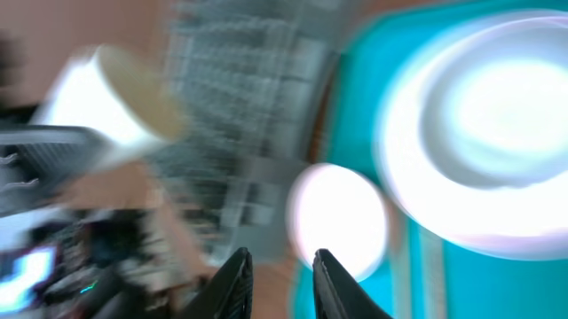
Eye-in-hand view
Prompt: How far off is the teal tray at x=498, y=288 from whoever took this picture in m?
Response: 0.230 m

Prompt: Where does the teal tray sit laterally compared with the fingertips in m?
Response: right 0.174 m

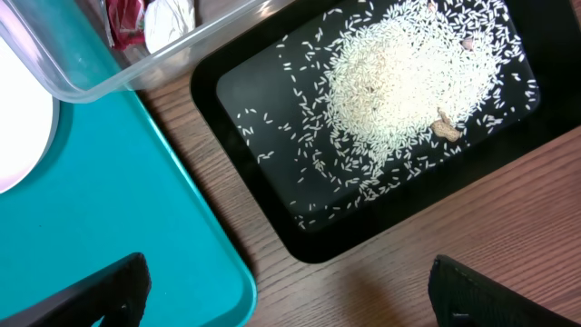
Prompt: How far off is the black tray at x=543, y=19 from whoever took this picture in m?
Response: 0.228 m

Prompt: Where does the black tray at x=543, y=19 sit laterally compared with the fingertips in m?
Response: right 0.198 m

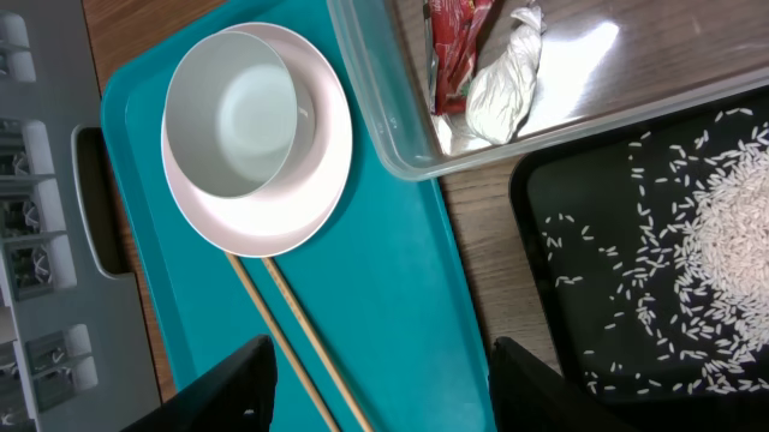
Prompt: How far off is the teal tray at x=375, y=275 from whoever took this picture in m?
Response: 0.307 m

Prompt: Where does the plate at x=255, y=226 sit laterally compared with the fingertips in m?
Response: left 0.110 m

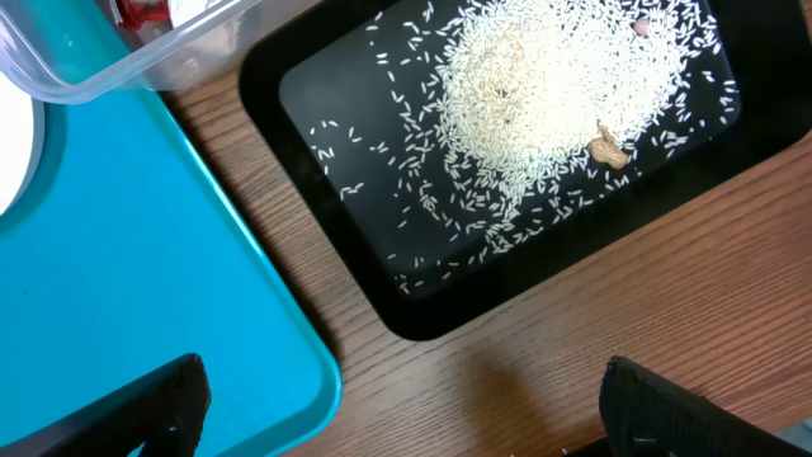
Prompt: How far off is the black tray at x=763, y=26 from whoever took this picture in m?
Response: 0.226 m

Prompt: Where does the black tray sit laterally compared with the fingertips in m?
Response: right 0.199 m

